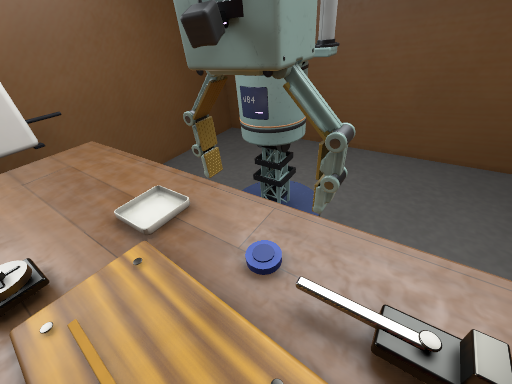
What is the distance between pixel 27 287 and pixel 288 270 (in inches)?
16.95

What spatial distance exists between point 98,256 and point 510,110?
2485 mm

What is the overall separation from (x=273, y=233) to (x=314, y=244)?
8.4 centimetres

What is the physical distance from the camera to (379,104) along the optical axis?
6.741ft

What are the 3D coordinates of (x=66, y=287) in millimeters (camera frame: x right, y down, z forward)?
(-334, 168, 412)

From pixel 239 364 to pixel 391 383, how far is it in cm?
17.7

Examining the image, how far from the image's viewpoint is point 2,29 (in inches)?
51.81

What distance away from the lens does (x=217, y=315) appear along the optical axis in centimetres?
33.2

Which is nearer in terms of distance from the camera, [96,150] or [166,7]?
[96,150]

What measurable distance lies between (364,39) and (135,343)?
2.359m

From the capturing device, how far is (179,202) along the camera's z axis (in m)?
0.591

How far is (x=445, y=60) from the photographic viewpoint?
1681mm

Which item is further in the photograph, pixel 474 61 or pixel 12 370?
pixel 474 61

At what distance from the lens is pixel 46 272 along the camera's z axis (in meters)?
0.443

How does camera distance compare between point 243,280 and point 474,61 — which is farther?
point 474,61

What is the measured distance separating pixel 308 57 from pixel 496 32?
212.0 cm

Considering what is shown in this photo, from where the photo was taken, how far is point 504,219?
1424 millimetres

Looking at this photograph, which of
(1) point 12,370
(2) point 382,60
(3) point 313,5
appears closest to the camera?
(3) point 313,5

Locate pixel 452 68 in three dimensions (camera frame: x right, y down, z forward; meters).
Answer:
(1.413, -0.888, 1.682)

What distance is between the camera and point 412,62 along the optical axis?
178.8 cm

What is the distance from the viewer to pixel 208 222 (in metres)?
0.524

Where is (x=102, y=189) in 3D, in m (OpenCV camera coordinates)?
(-0.445, -0.007, 0.679)

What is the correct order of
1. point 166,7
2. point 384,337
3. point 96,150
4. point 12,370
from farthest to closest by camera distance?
point 166,7, point 96,150, point 12,370, point 384,337
